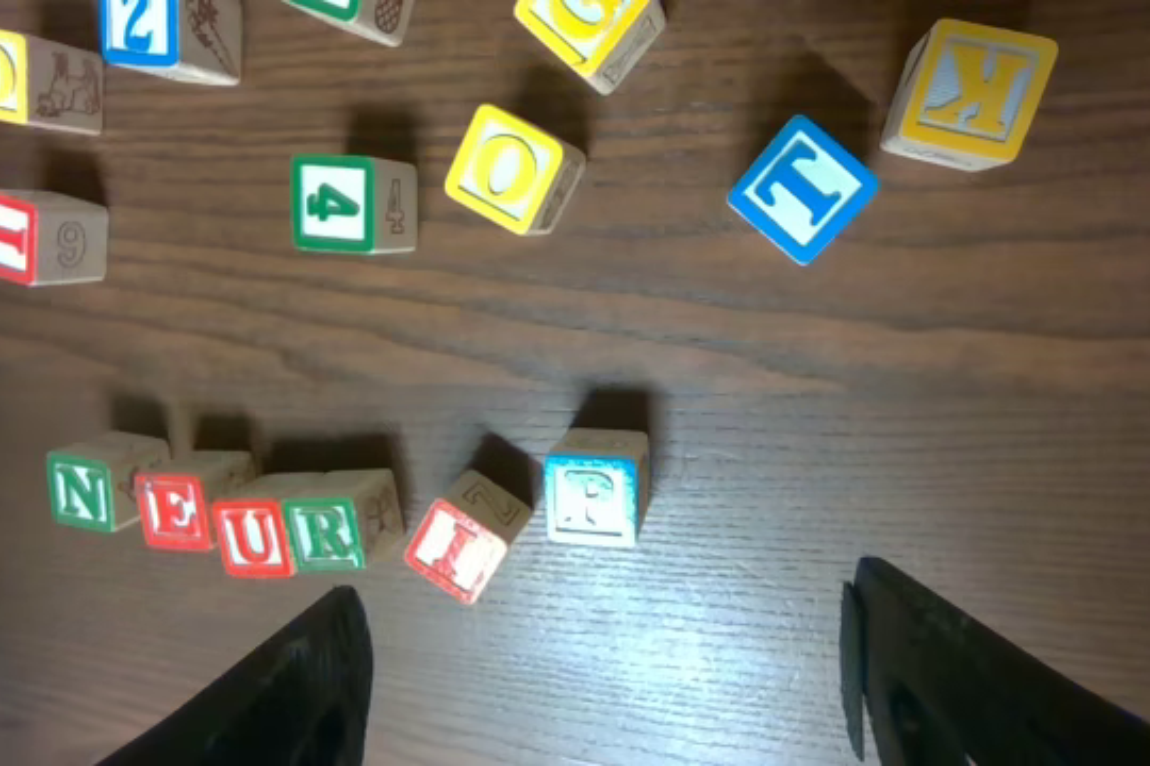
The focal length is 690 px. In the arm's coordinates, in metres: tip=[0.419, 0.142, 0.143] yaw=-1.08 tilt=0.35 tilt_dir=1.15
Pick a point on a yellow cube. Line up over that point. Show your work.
Yellow cube: at (514, 179)
Going straight down, the gripper lands at: (687, 414)
Offset right in the picture: about -0.050 m
Offset up in the picture: about 0.076 m
Picture right, in the arm's axes = (cos(yaw), sin(yaw)) = (cos(-1.08), sin(-1.08)) = (0.471, -0.882)
Picture up, in the arm's axes = (-sin(yaw), cos(yaw)) = (0.882, 0.471)
Move = offset right * picture right + offset up * picture up = -0.050 * (0.471, -0.882) + 0.076 * (0.882, 0.471) = (0.043, 0.080) m
Target = tip + move = (0.419, 0.142) + (0.043, 0.080) = (0.462, 0.222) m
Distance to move = sqrt(0.043^2 + 0.080^2) = 0.091 m
Lined up already (within 0.02 m)? 0.091 >= 0.02, so no
